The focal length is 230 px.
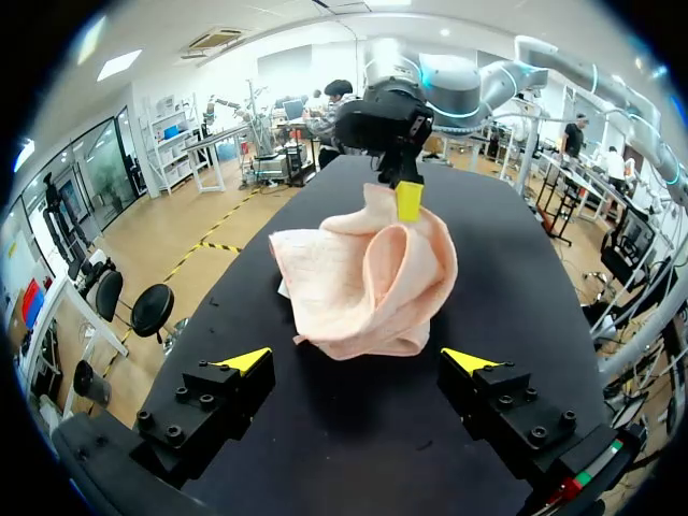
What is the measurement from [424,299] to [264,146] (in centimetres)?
283.2

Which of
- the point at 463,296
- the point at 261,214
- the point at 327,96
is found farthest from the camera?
the point at 261,214

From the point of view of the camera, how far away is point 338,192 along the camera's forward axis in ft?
1.87

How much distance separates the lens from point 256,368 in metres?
0.09

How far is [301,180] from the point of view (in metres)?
2.46

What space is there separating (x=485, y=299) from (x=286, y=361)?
299 millimetres

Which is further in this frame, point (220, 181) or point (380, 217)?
point (220, 181)

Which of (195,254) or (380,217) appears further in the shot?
(195,254)

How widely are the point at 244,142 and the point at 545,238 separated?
187.59 inches

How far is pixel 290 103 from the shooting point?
5.835 feet

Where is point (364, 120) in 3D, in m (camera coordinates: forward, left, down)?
(0.213, -0.012, -0.160)

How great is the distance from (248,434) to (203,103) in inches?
187.84

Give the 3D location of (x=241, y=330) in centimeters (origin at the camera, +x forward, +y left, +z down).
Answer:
(28.1, 15.7, 8.9)

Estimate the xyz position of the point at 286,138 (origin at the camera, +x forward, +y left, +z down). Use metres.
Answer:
(2.649, 0.916, -1.753)

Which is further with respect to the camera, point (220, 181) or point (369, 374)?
point (220, 181)

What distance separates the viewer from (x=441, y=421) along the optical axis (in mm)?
192

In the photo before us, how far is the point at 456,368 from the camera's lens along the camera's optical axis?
8.3cm

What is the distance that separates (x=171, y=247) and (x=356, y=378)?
2.34 m

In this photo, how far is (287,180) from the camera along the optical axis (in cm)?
239.4

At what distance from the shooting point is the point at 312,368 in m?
0.25

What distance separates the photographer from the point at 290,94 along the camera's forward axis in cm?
357.4

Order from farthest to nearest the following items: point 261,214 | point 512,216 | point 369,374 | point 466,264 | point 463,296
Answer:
point 261,214
point 512,216
point 466,264
point 463,296
point 369,374

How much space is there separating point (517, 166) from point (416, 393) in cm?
401.6
